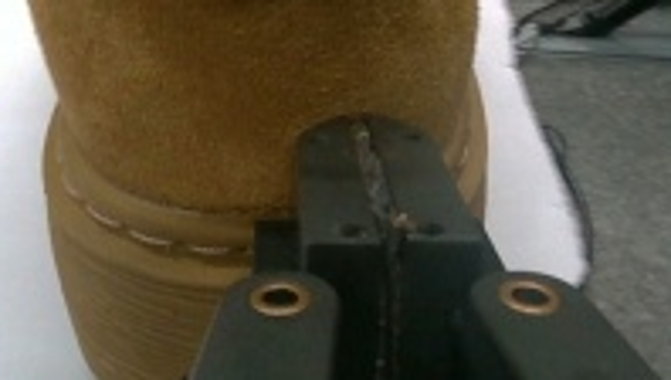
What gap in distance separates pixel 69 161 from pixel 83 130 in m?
0.012

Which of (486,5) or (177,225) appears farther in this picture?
(486,5)

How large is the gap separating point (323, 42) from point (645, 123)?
1.167 metres

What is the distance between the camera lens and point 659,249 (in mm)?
987

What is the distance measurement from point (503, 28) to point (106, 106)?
15.7 centimetres

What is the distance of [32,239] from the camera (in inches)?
6.89

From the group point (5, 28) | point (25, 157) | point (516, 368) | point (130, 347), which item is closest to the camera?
point (516, 368)

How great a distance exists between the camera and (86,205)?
0.107 m

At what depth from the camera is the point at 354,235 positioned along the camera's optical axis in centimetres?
7.9

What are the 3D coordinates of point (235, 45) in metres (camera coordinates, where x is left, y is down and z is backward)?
(0.015, -0.022, -0.108)

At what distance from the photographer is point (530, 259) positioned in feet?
0.565

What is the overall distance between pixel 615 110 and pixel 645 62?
152 millimetres

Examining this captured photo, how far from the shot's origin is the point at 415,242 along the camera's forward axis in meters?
0.077

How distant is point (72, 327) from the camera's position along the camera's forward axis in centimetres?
14.7

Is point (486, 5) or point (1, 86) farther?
point (486, 5)

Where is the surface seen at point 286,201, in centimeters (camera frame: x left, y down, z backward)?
(0.7, 0.1, -9.8)

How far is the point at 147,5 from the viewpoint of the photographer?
0.103 meters

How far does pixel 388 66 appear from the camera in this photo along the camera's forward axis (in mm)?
96

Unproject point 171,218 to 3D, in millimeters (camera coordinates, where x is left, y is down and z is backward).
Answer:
(22, 4, -100)

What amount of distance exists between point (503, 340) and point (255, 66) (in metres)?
0.058

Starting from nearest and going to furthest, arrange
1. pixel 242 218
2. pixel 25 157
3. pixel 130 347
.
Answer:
pixel 242 218 → pixel 130 347 → pixel 25 157

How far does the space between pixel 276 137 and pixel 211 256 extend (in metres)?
0.019

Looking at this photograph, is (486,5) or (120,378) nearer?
(120,378)
